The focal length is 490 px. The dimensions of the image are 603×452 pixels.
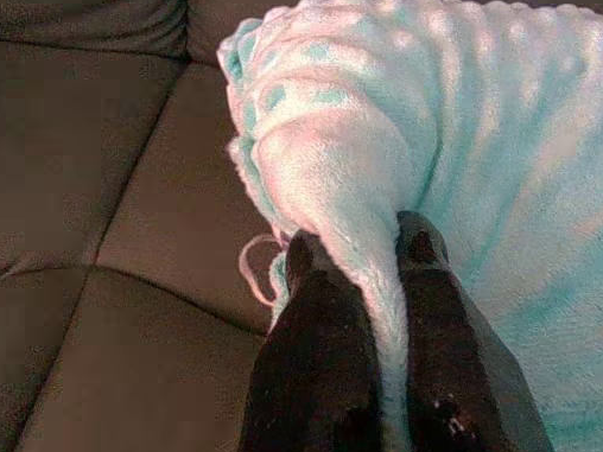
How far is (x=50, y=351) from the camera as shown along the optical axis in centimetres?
32.8

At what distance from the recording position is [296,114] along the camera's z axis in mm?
106

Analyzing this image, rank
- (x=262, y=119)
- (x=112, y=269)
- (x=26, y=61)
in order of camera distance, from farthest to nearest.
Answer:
(x=26, y=61), (x=112, y=269), (x=262, y=119)

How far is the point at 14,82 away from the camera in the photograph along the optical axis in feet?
1.576

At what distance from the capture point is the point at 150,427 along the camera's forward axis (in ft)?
0.997

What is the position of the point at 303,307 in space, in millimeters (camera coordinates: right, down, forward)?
(0, 12, 68)

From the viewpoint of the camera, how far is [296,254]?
8.0cm

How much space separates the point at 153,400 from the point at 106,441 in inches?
1.34

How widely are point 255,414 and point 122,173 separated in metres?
0.411

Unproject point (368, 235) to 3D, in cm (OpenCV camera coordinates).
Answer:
(1.1, 0.2, 7.4)

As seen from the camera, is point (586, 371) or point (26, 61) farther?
point (26, 61)

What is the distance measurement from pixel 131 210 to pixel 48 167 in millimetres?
86

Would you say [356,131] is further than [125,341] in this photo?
No

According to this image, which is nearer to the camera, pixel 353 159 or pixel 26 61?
pixel 353 159

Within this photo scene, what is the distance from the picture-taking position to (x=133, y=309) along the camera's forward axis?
13.98 inches

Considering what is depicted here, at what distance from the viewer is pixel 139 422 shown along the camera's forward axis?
0.305 meters

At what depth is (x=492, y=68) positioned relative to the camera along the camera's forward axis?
128 millimetres

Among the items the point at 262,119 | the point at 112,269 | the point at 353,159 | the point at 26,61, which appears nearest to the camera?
the point at 353,159

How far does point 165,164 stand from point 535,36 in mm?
369

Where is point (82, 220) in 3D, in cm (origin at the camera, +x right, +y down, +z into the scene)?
(-17.7, -0.5, 39.9)

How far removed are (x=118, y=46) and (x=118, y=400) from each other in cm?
38.6

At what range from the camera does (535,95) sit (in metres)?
0.126

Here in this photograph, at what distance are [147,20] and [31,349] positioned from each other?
0.364 meters
